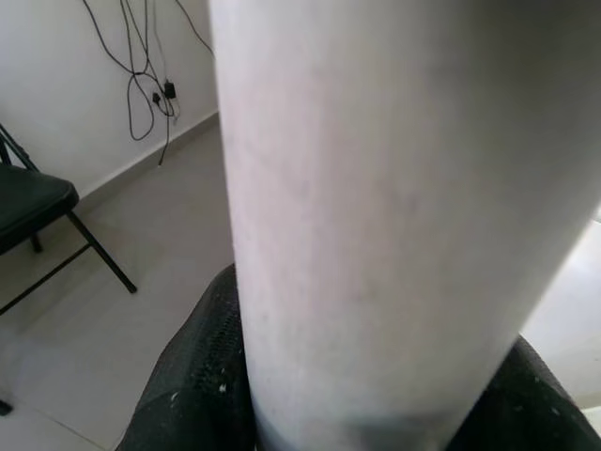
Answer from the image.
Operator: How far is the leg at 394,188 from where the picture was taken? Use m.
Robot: The leg at 394,188 has a depth from the camera of 0.050m.
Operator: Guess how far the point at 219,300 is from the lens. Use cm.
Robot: In camera coordinates, the point at 219,300 has a depth of 7.0cm.
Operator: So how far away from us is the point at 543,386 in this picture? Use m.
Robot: In camera coordinates, the point at 543,386 has a depth of 0.066m.
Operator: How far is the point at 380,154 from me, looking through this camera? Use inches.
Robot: The z-distance from the camera to the point at 380,154 is 1.9in.
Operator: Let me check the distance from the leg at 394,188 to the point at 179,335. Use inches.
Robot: The straight-line distance between the leg at 394,188 and the point at 179,335 is 1.8in.
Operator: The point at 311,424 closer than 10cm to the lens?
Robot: yes
